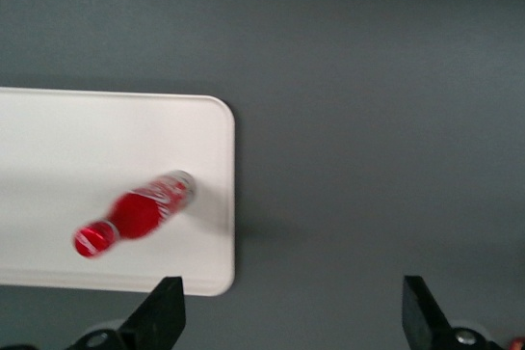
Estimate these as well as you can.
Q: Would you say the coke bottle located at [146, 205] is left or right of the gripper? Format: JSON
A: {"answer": "left"}
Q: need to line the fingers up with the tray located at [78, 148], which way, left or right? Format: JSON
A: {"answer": "left"}
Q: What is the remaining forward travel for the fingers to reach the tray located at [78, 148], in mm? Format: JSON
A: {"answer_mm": 334}
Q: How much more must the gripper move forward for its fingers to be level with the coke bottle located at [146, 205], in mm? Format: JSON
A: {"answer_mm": 213}
